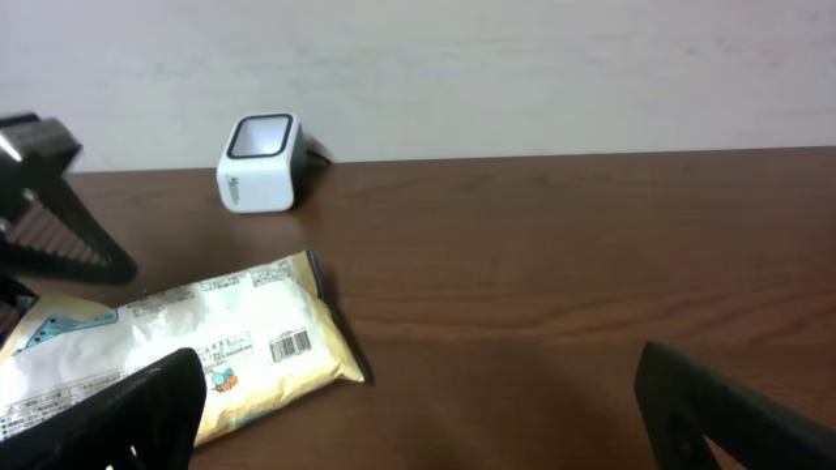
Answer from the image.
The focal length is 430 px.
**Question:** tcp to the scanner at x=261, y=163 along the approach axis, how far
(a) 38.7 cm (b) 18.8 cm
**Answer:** a

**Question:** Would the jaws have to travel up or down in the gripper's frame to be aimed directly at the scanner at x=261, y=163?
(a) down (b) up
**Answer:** a

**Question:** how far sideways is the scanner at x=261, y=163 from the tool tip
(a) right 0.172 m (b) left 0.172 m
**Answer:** b

